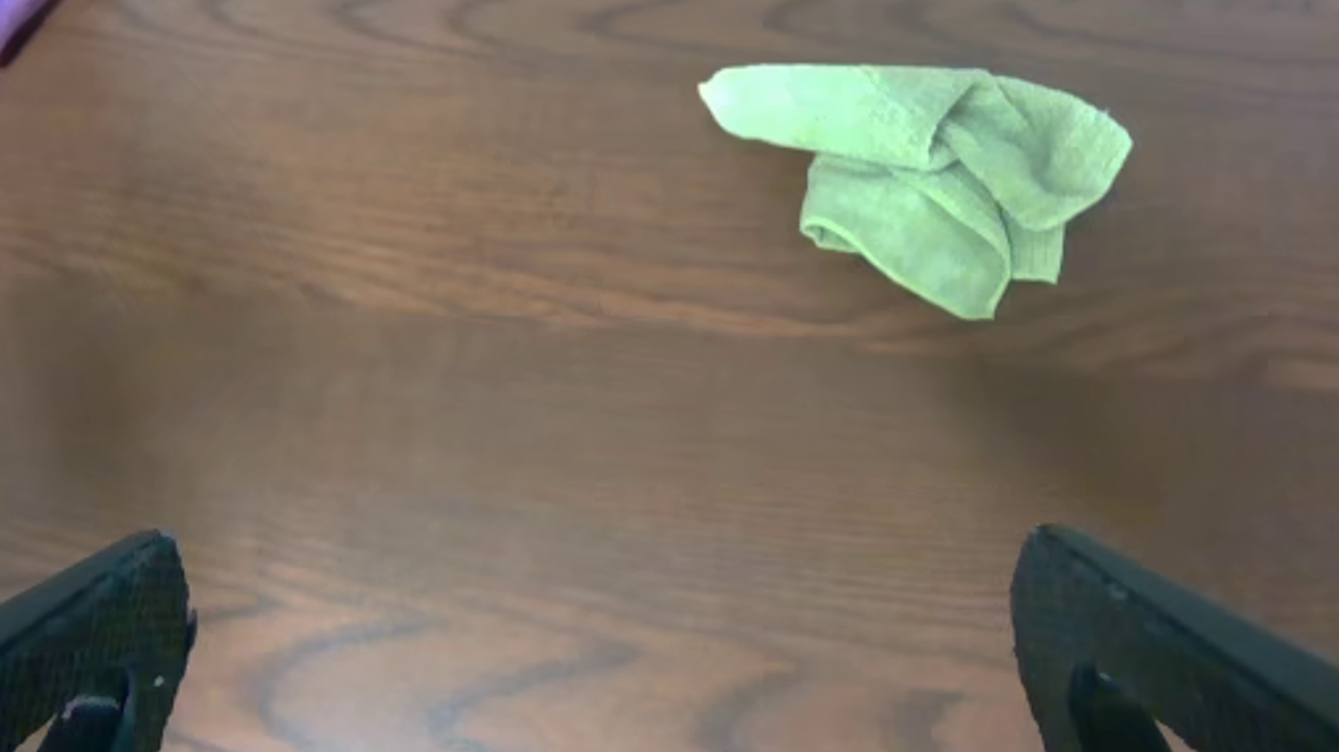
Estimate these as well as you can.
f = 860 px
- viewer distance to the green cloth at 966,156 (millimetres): 514
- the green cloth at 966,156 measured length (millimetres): 218
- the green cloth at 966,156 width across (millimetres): 123
